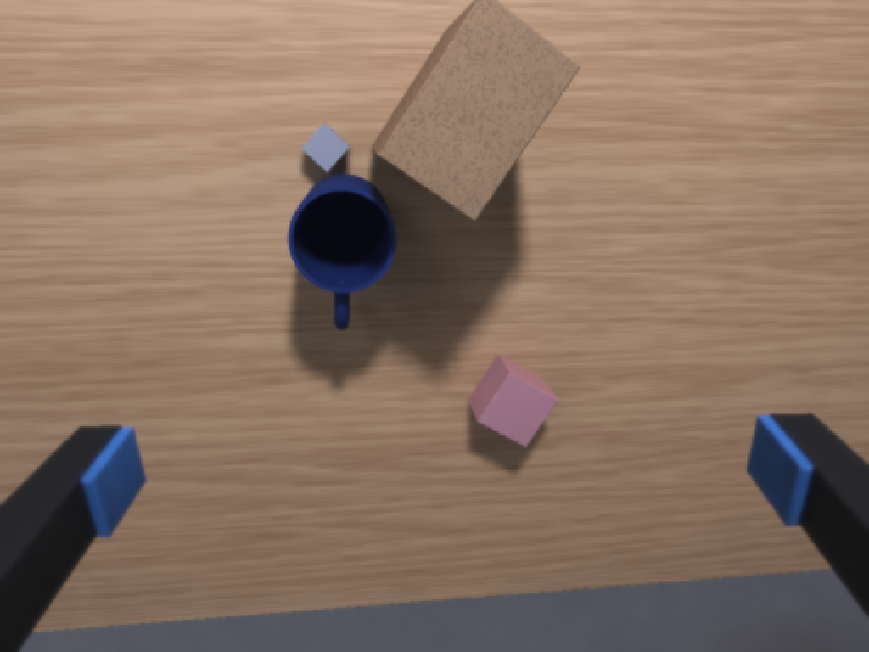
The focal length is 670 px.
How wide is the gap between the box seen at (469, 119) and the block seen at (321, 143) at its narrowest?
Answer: 1.6 cm
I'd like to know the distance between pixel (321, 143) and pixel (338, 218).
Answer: 5.9 cm
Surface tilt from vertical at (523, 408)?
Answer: 90 deg
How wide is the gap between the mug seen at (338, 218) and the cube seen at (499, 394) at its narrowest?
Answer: 12.7 cm
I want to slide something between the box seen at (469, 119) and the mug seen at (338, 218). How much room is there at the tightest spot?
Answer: 2.3 cm
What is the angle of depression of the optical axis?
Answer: 72 deg
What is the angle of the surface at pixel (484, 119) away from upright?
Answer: 90 deg
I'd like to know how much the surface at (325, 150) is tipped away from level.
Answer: 0 deg
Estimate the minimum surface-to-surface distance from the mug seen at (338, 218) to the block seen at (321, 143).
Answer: 0.4 cm
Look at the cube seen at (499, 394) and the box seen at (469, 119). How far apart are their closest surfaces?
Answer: 14.0 cm
